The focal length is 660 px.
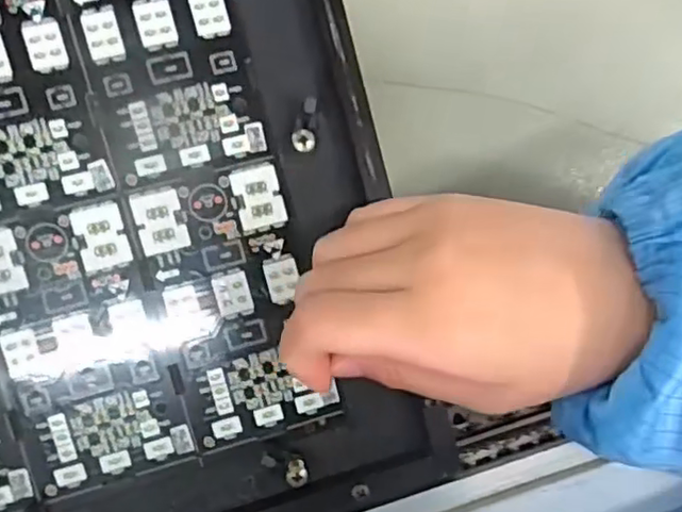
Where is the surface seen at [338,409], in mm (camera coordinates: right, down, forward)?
(-1, 59, 254)

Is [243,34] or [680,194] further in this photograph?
[243,34]

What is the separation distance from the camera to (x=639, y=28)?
0.38 meters

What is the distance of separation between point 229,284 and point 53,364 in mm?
67

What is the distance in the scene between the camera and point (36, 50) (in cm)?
23.8

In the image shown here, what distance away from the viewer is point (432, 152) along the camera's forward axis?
35.8 centimetres

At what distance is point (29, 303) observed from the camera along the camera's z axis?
0.24 metres

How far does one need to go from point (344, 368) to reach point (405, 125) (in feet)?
0.56

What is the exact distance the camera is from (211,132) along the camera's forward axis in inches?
9.66

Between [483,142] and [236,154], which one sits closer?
[236,154]

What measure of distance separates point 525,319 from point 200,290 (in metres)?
0.12

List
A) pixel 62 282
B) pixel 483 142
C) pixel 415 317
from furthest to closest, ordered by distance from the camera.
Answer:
pixel 483 142 > pixel 62 282 > pixel 415 317

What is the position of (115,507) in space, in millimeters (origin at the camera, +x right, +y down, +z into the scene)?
(-82, 92, 247)

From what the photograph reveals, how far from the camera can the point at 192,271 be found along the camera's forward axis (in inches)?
9.71

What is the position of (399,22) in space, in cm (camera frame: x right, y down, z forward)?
(3.1, -12.2, 35.0)

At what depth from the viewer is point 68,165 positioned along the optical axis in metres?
0.24

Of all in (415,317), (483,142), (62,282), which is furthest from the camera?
(483,142)

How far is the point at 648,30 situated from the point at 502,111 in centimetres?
10.7

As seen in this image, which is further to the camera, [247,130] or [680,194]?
[247,130]

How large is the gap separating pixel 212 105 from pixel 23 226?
7.8cm

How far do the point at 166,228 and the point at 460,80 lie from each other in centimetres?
19.0

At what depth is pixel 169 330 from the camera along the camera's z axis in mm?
246

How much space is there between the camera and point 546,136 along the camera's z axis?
35.6 cm
